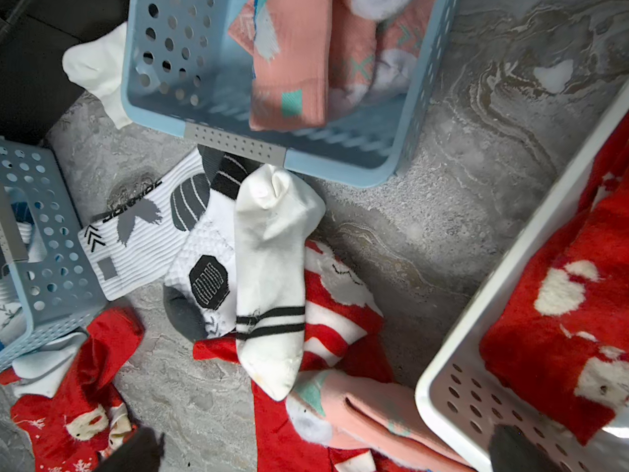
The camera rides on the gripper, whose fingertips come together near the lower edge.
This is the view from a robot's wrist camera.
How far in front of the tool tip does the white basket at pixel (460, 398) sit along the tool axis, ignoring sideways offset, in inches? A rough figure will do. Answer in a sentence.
Along the gripper's pointing direction, the white basket at pixel (460, 398) lies ahead of the fingertips by 3 inches.
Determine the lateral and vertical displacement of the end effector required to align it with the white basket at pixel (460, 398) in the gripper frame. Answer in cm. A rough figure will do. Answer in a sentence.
In the gripper's own frame, pointing the fingers straight at the white basket at pixel (460, 398) calls for a shift of 8 centimeters to the right and 7 centimeters down.
